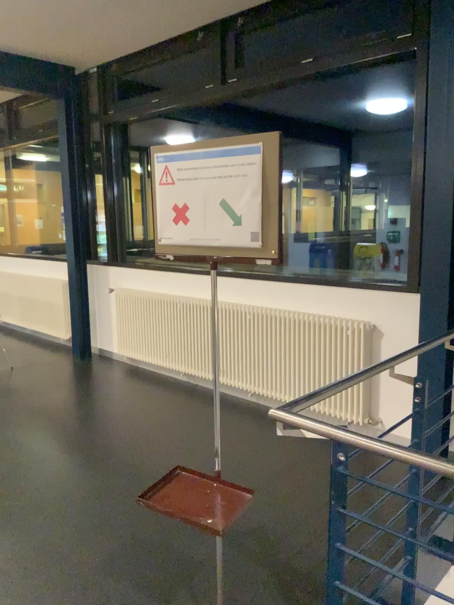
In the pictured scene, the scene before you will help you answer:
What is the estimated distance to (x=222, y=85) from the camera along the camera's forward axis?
14.3ft

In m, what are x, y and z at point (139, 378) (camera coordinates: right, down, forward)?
(-0.85, 0.81, 4.95)

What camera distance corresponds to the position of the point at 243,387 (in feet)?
14.3

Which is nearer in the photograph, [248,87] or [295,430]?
[295,430]

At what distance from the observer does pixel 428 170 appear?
3.03m

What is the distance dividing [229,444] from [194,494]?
1.89m

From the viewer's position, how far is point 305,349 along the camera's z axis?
3875 mm

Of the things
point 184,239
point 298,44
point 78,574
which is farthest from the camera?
point 298,44

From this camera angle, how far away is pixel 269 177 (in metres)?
1.45

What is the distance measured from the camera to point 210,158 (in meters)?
1.56

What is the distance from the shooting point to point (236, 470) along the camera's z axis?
3156 millimetres

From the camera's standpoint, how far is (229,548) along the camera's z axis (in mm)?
2406

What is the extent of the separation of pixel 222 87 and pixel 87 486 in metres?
3.32

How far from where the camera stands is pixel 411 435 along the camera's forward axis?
210 cm

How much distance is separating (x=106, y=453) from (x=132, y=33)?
3.50 meters

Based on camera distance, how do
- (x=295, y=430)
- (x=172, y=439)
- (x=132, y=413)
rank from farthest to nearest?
(x=132, y=413) > (x=172, y=439) > (x=295, y=430)

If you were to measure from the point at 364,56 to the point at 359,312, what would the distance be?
1.75 metres

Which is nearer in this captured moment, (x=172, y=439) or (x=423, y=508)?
(x=423, y=508)

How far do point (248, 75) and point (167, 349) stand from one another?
2589mm

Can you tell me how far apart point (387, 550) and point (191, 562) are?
0.87 m

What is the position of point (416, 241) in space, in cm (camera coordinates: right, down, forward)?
(125, -36, 331)

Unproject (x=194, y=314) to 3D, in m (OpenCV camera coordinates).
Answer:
(-0.30, 0.17, 4.68)

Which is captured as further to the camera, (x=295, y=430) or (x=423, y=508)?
(x=423, y=508)
